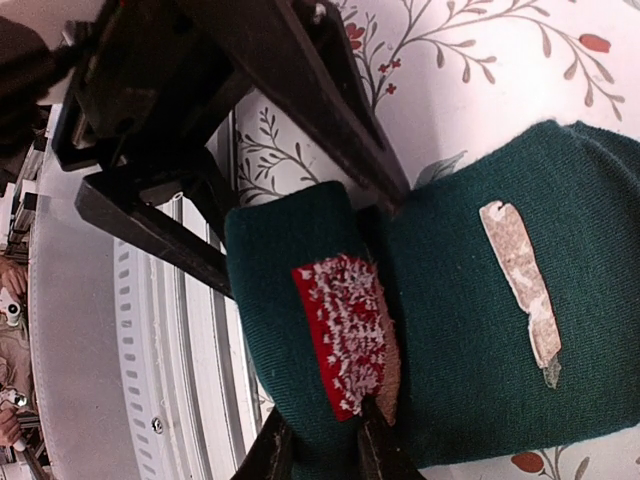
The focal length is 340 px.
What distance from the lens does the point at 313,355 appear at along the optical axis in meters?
0.076

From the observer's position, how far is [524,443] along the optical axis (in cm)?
7.1

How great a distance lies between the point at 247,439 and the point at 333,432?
8.2 centimetres

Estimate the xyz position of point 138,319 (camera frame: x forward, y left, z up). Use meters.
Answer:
(0.184, 0.112, -0.050)

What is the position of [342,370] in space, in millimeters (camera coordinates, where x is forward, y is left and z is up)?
(76, -5, -31)

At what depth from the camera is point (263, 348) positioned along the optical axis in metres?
0.077

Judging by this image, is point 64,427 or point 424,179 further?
point 64,427

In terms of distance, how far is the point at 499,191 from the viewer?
84 mm

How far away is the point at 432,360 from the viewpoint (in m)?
0.088

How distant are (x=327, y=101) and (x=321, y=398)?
68 mm

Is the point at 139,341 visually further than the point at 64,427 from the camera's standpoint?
No

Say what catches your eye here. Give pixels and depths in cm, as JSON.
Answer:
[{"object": "narrow pale strip", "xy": [520, 270], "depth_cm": 7.8}]

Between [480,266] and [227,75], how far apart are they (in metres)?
0.105

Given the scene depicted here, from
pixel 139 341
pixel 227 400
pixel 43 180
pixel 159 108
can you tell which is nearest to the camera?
pixel 159 108

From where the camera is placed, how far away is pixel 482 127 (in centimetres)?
9.4

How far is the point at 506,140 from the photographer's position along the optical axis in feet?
0.295

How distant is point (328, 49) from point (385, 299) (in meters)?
0.083

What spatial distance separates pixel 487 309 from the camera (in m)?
0.082
